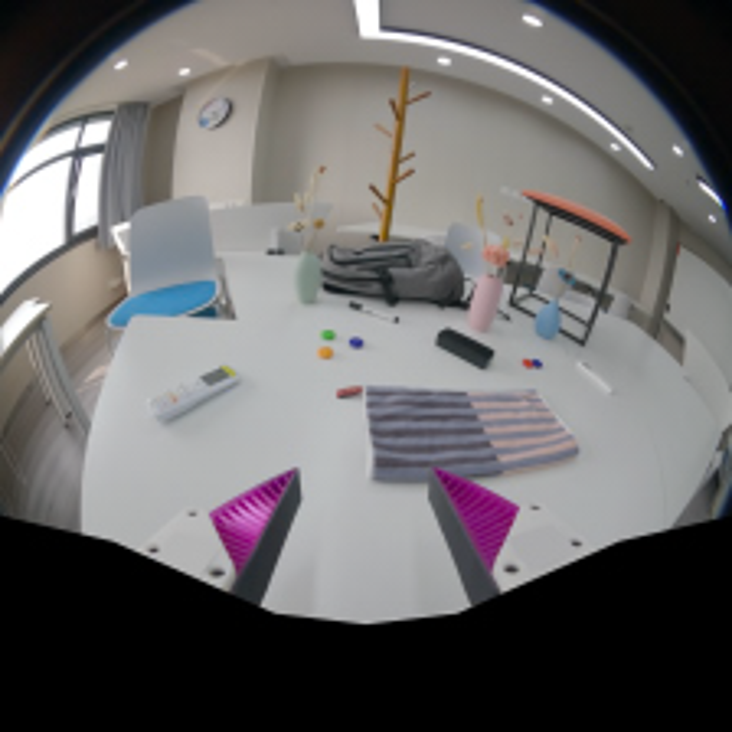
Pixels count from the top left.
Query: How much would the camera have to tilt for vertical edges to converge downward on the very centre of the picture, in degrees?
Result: 56
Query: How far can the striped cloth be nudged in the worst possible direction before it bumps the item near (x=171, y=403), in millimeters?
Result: 213
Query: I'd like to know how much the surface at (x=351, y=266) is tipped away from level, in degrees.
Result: 37
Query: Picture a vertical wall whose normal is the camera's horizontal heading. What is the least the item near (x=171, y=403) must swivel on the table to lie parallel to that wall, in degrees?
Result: 54
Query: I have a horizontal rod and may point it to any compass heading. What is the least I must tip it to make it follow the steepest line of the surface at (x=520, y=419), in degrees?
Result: 3
